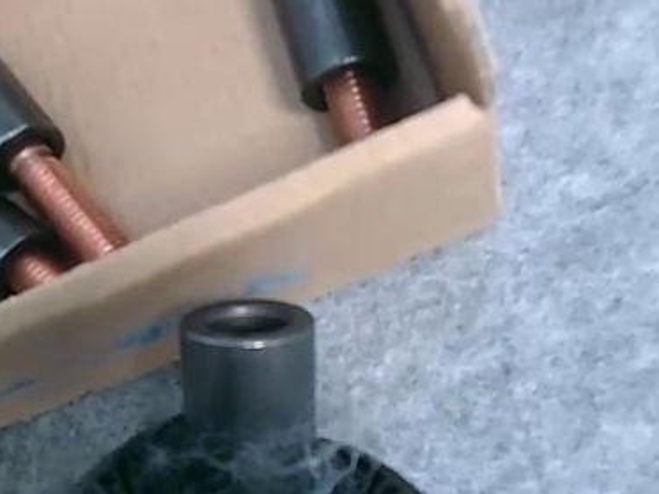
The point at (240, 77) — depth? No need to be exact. 6 inches
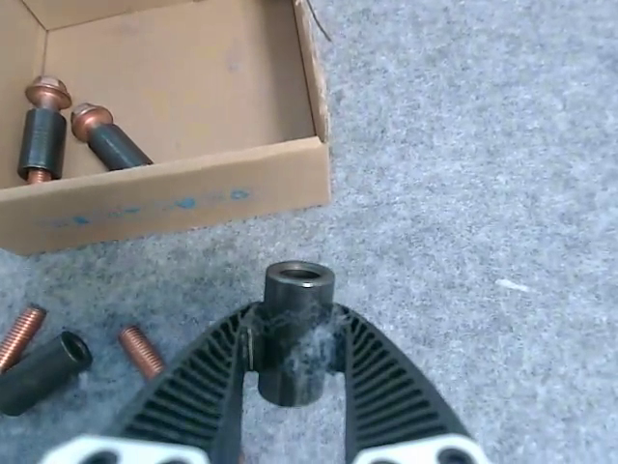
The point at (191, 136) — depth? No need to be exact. 9 inches
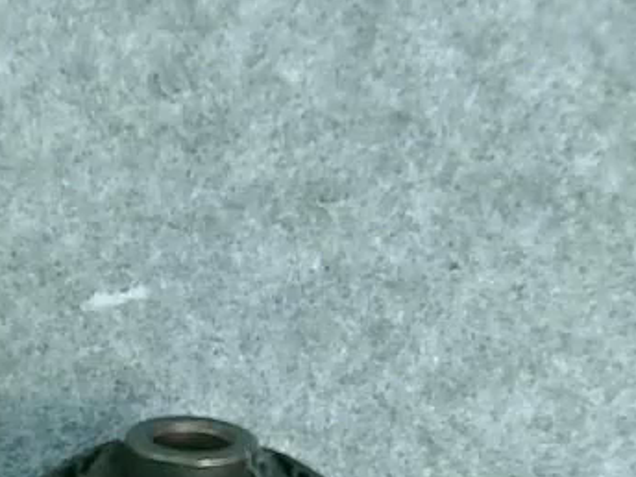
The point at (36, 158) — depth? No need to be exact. 6 inches
